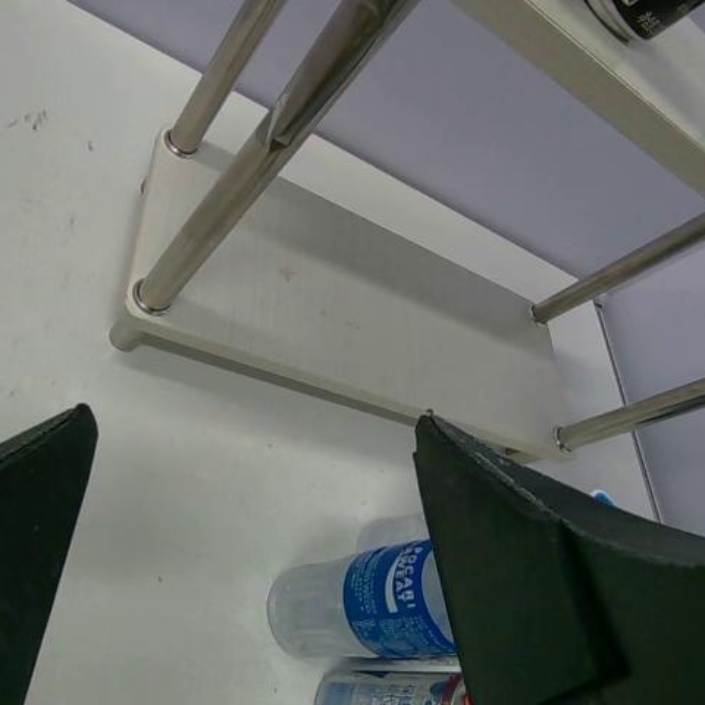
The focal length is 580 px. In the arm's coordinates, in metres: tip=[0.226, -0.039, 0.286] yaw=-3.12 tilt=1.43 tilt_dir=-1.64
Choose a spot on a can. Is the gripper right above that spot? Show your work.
Can: pixel (648, 25)
Where the gripper would land: (31, 571)
Error right in the image ≈ 0.148 m
Error up in the image ≈ 0.197 m
Image right, in the arm's axes = (cos(yaw), sin(yaw)) = (cos(-3.12), sin(-3.12)) = (-1.000, -0.022)
Image up, in the arm's axes = (-sin(yaw), cos(yaw)) = (0.022, -1.000)
Move = error right × image right + error up × image up = 0.148 × (-1.000, -0.022) + 0.197 × (0.022, -1.000) = (-0.144, -0.200) m
Goal = tip + move = (0.226, -0.039) + (-0.144, -0.200) = (0.082, -0.239) m
Length of the move = √((-0.144)² + (-0.200)²) = 0.246 m
Lined up (within 0.02 m)? 0.246 ≥ 0.02, so no
